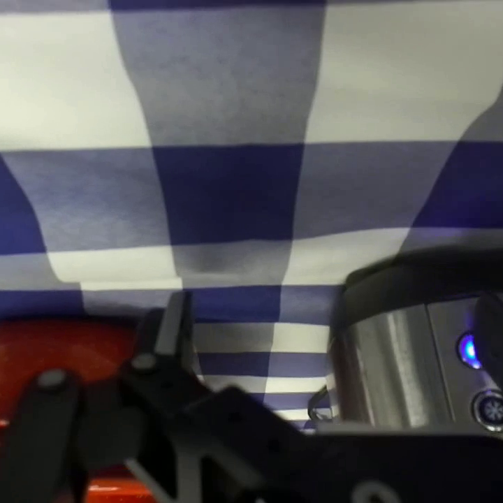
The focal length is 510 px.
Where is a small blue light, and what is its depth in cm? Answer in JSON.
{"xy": [469, 350], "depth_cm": 16.6}
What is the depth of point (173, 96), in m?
0.12
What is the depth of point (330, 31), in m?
0.11
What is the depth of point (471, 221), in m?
0.18
